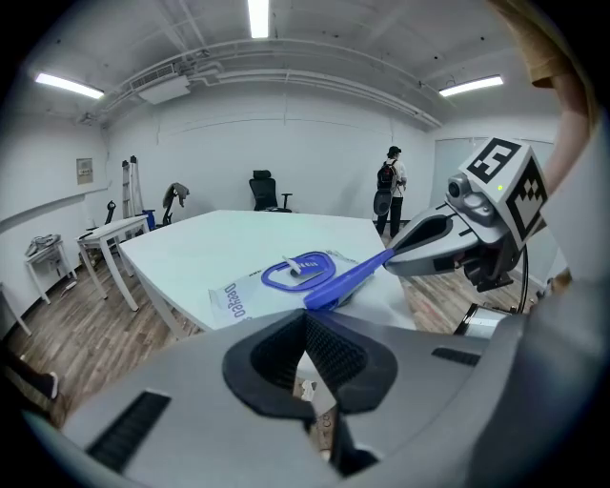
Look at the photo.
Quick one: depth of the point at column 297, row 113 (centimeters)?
223

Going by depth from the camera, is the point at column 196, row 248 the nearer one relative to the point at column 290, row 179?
yes

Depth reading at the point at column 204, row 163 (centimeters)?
224

